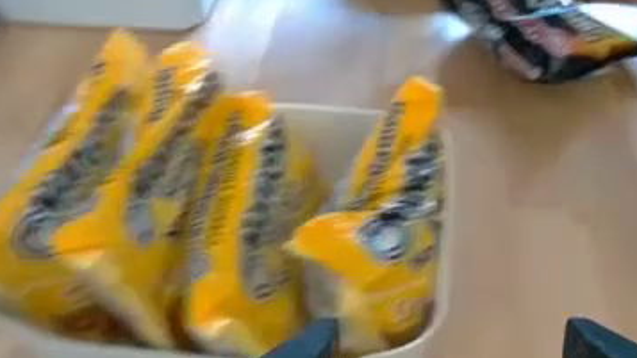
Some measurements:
Query: How distant is the spot at (579, 187) from the spot at (612, 118)?
[A] 5 centimeters [B] 9 centimeters
Result: [B] 9 centimeters
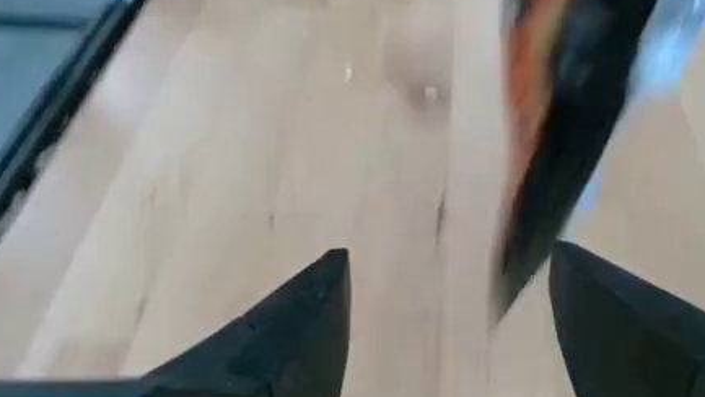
Query: How distant is the spot at (425, 335) from the spot at (75, 283)?
[A] 9 centimeters [B] 32 centimeters [C] 17 centimeters
Result: [C] 17 centimeters
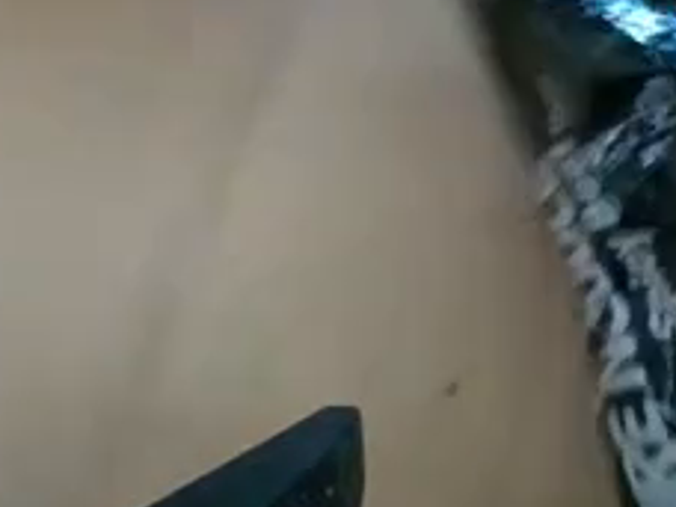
Query: How distant is the spot at (627, 297) from the spot at (155, 297)?
[A] 11 centimeters [B] 6 centimeters
Result: [B] 6 centimeters
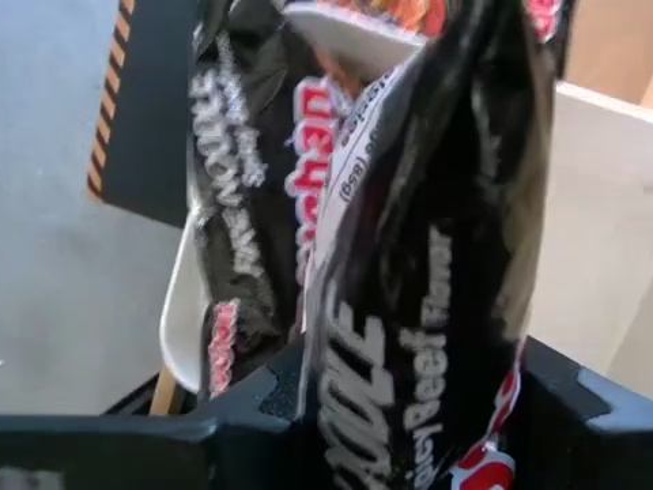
Query: How distant is the spot at (75, 57) from the spot at (576, 466)?
[A] 49 centimeters [B] 71 centimeters [C] 149 centimeters [D] 103 centimeters
Result: [C] 149 centimeters
